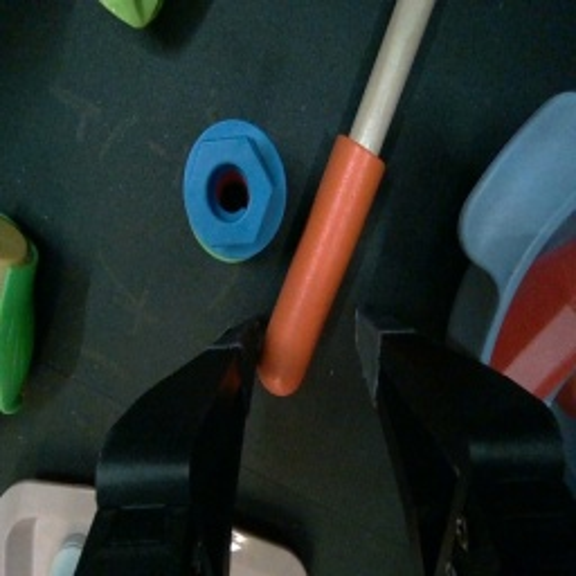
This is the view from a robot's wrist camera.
**Question:** The surface at column 325, row 523 vs the screwdriver at column 313, row 266: is the first one nearer the camera?
[1] No [2] Yes
**Answer:** [1] No

**Question:** What distance is there between the surface at column 122, row 284 and the screwdriver at column 313, row 266?
[1] 87 mm [2] 374 mm [3] 181 mm
**Answer:** [1] 87 mm

**Question:** Would the surface at column 43, row 433 be farther from the viewpoint than the surface at column 473, row 109?
[1] Yes [2] No
**Answer:** [1] Yes

**Question:** What distance separates the surface at column 473, row 109 from the surface at column 43, row 433?
[1] 313 mm [2] 222 mm
**Answer:** [2] 222 mm

**Question:** What's the distance between the surface at column 70, row 109 and the surface at column 325, row 523?
[1] 121 mm [2] 275 mm [3] 182 mm [4] 415 mm
**Answer:** [3] 182 mm

